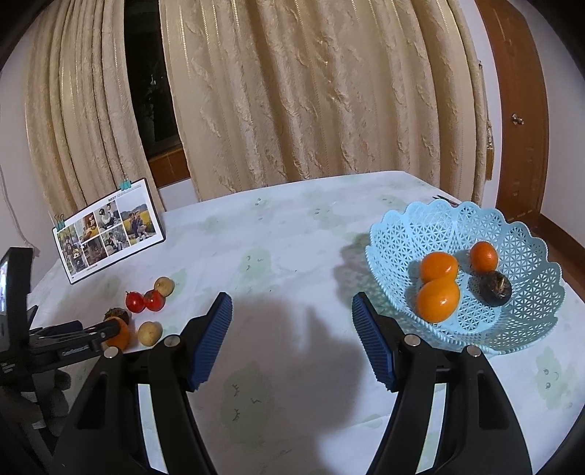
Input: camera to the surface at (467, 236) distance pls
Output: Approximately 216 mm.
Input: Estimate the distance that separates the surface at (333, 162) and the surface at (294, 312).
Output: I'd say 616 mm.
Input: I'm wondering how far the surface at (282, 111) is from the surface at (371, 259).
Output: ~570 mm
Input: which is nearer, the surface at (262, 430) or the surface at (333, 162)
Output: The surface at (262, 430) is the nearer one.
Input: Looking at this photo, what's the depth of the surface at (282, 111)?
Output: It's about 580 mm away.
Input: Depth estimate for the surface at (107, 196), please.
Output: Approximately 360 mm.
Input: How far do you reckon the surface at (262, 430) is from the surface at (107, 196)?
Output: Approximately 502 mm.
